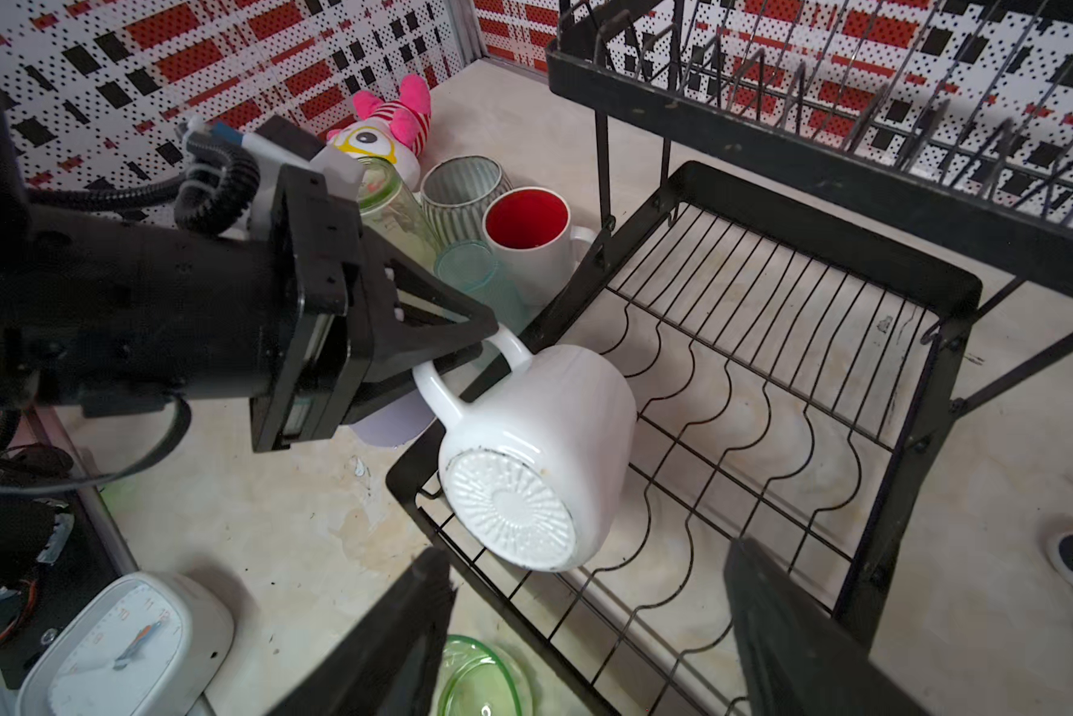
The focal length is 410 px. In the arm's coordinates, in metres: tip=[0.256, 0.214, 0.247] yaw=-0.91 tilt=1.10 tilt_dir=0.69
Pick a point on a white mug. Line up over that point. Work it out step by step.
White mug: pixel (541, 454)
Spot straight below the gripper: (604, 636)
Error right in the image: about -0.022 m
Error up in the image: about 0.051 m
Image right, in the arm's axes = (cos(yaw), sin(yaw)) = (cos(-0.91), sin(-0.91)) = (0.614, -0.790)
Image up, in the arm's axes = (-sin(yaw), cos(yaw)) = (0.790, 0.614)
Move = error right * image right + error up * image up = -0.022 * (0.614, -0.790) + 0.051 * (0.790, 0.614) = (0.027, 0.049) m
Goal = tip + move = (0.256, 0.214) + (0.027, 0.049) = (0.283, 0.263) m
Distance to move = sqrt(0.027^2 + 0.049^2) = 0.056 m
Lined up to begin with (within 0.02 m)? 0.056 >= 0.02, so no
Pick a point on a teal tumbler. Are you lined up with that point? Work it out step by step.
Teal tumbler: pixel (467, 266)
Spot straight below the gripper: (604, 636)
Error right in the image: about -0.108 m
Error up in the image: about 0.239 m
Image right, in the arm's axes = (cos(yaw), sin(yaw)) = (cos(-0.91), sin(-0.91)) = (0.614, -0.790)
Image up, in the arm's axes = (-sin(yaw), cos(yaw)) = (0.790, 0.614)
Move = error right * image right + error up * image up = -0.108 * (0.614, -0.790) + 0.239 * (0.790, 0.614) = (0.122, 0.232) m
Goal = tip + move = (0.256, 0.214) + (0.122, 0.232) = (0.378, 0.446) m
Distance to move = sqrt(0.122^2 + 0.232^2) = 0.262 m
Lined up (within 0.02 m)? 0.262 >= 0.02, so no
